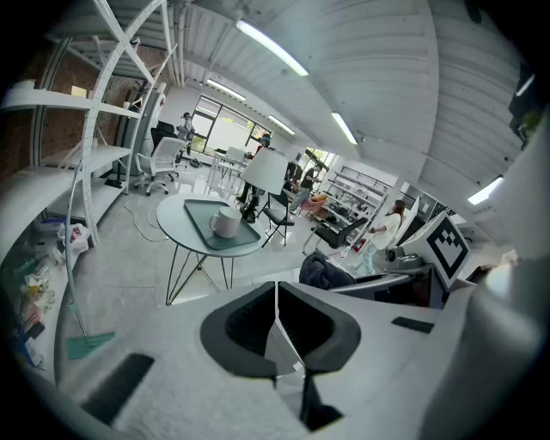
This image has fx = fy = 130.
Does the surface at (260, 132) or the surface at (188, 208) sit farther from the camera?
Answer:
the surface at (260, 132)
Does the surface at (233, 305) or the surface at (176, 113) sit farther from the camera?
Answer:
the surface at (176, 113)
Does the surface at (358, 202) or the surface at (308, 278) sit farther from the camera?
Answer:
the surface at (358, 202)
